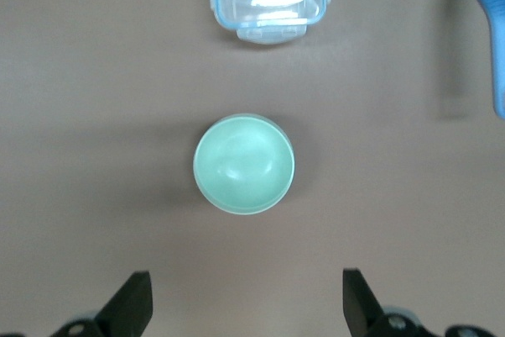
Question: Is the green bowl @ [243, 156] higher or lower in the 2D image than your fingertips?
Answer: Higher

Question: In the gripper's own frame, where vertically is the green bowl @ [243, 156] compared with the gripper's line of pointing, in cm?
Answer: Up by 2.6 centimetres

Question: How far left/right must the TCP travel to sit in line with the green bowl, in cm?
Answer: Left by 2.2 centimetres

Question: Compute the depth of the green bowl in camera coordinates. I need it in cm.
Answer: 46.5 centimetres

